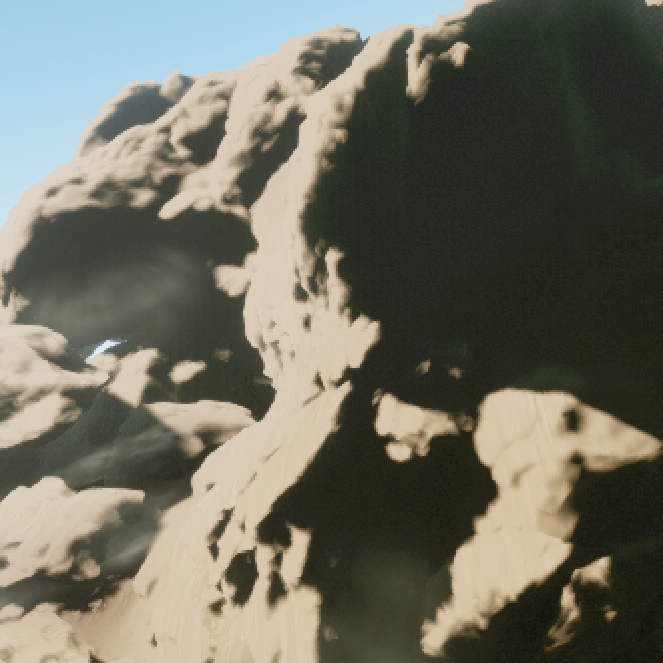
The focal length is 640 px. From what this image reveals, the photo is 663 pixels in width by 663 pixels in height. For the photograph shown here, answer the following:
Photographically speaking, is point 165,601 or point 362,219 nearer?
point 362,219

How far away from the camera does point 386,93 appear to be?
42.0 m

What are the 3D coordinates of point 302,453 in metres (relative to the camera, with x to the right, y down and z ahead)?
(-1.85, 7.55, 41.37)

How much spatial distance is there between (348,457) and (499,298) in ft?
50.6

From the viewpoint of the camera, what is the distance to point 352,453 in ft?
139

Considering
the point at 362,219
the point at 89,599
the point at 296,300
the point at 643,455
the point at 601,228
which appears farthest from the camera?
the point at 89,599

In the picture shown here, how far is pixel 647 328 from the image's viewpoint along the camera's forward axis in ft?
137

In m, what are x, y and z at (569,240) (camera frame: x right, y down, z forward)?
(16.93, -6.64, 45.67)

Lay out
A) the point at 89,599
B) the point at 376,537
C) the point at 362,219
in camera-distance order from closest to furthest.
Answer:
the point at 376,537 < the point at 362,219 < the point at 89,599

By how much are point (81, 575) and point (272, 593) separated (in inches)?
1135

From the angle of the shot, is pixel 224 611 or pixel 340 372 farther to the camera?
pixel 224 611

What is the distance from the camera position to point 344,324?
45981 mm

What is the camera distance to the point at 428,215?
44.1 m

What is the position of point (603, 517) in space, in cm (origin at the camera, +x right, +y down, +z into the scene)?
(1497, 1007, 3652)

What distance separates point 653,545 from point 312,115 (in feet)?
109

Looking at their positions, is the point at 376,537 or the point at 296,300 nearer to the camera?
the point at 376,537

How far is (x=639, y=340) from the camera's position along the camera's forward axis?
41302mm

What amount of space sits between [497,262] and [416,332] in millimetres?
8207

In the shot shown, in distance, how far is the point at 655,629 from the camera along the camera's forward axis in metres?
34.7

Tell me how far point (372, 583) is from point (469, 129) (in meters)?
28.7

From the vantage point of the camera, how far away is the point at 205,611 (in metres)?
49.8

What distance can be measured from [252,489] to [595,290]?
89.9 feet

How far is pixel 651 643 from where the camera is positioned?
34.3 metres
